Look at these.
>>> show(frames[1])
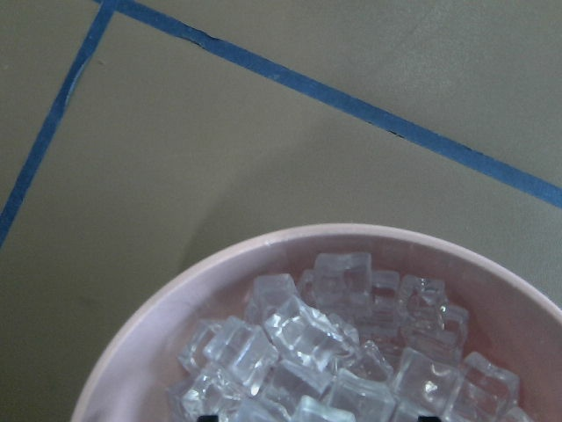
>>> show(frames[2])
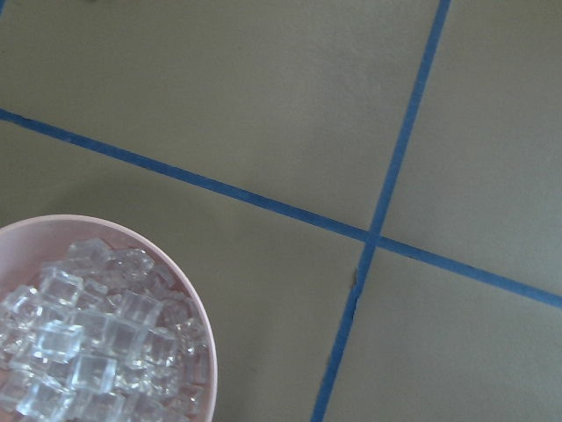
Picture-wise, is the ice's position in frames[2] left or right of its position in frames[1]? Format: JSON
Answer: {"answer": "left"}
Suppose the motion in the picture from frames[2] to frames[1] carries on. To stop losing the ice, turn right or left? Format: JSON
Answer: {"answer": "right"}
